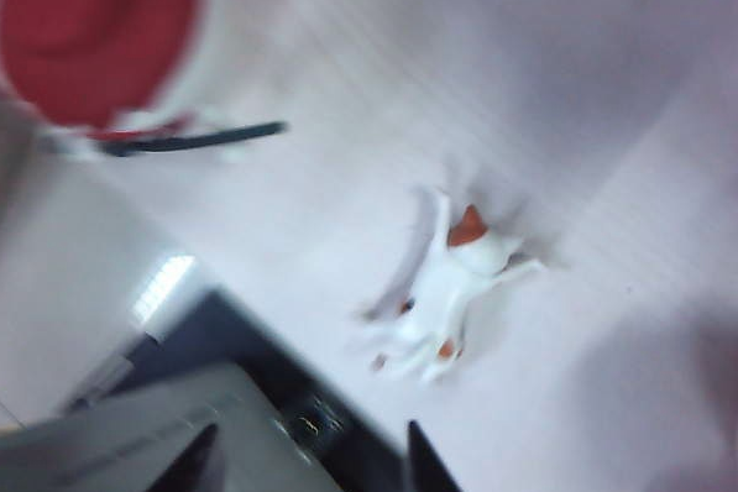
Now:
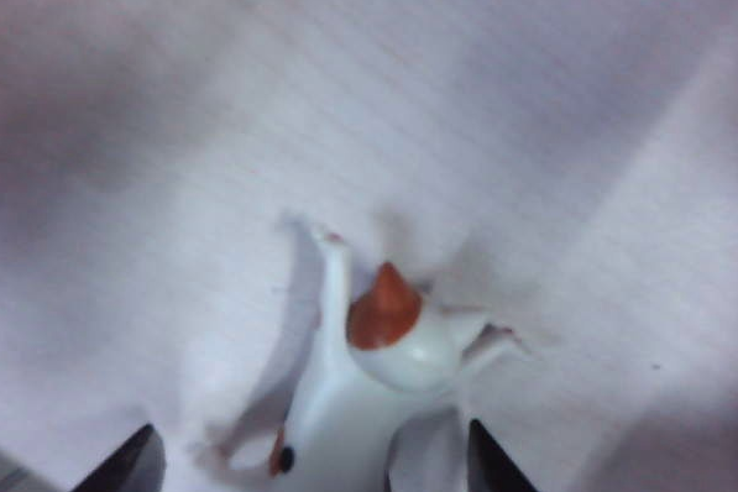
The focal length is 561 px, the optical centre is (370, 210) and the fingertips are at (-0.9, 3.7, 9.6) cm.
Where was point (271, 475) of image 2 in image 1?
[400, 310]
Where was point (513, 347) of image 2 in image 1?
[542, 266]
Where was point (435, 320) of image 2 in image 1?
[495, 235]
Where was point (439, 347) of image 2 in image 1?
[496, 249]
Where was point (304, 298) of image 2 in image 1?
[423, 232]
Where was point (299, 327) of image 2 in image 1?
[419, 247]
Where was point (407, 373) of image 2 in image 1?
[476, 261]
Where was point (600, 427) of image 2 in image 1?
[592, 323]
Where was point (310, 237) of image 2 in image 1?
[429, 197]
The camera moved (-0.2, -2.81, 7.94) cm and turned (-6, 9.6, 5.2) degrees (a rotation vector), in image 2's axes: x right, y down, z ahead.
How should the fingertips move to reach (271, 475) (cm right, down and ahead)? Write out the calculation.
Same point in image 1: (400, 310)
Lens distortion: small
Without the rotation = (400, 310) rotated by (6, -9.6, -5.2) degrees = (312, 252)
Disparity in y = 252 - 475 = -223 px
Pixels from centre = 252 - 210 = 42 px
Depth = (focal length * move down - pixels from centre * move ahead) / disparity = (561 * (-2.81) - 42 * 7.94) / (-223) = (-1576.41 - 333.48) / (-223) = -1909.89 / (-223) = 8.6 cm
Right of the camera = (x - centre x) * depth / focal length = (271 - 370) * 8.6 / 561 = -1.5 cm
Down from the camera = (y - centre y) * depth / focal length = (475 - 210) * 8.6 / 561 = 4.1 cm
Offset = (right, down, depth) - fingertips = (-1.5, 4.1, 8.6) - (-0.9, 3.7, 9.6) = (-0.6, 0.4, -1.0) cm
Between the fingers? yes
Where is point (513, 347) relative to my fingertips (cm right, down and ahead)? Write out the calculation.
Same point in image 1: (542, 266)
Lens distortion: small
Without the rotation = (542, 266) rotated by (6, -9.6, -5.2) degrees = (444, 195)
Disparity in y = 195 - 347 = -152 px
Pixels from centre = 195 - 210 = -15 px
Depth = (focal length * move down - pixels from centre * move ahead) / disparity = (561 * (-2.81) - (-15) * 7.94) / (-152) = (-1576.41 - (-119.1)) / (-152) = -1457.31 / (-152) = 9.6 cm
Right of the camera = (x - centre x) * depth / focal length = (513 - 370) * 9.6 / 561 = 2.4 cm
Down from the camera = (y - centre y) * depth / focal length = (347 - 210) * 9.6 / 561 = 2.3 cm
Offset = (right, down, depth) - fingertips = (2.4, 2.3, 9.6) - (-0.9, 3.7, 9.6) = (3.3, -1.4, 0.0) cm
Between the fingers? maybe
